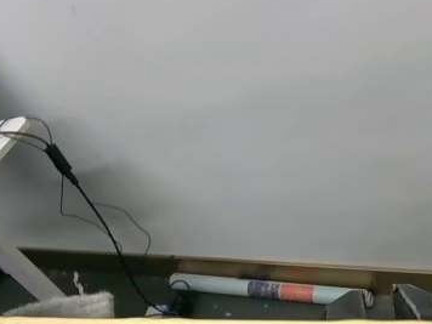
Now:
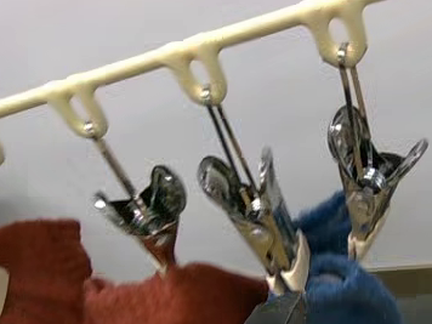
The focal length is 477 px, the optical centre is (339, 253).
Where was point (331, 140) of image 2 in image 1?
moved
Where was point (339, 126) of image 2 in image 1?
moved
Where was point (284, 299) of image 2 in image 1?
on the gripper
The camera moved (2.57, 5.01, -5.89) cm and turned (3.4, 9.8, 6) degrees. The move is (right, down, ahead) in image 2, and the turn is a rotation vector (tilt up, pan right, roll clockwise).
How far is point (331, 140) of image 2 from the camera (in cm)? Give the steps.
Same point in image 1: it moved, so can't triangulate
Depth by eye ≈ 16.2 cm
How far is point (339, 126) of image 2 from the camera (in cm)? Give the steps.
Same point in image 1: it moved, so can't triangulate
Depth by eye ≈ 15.9 cm
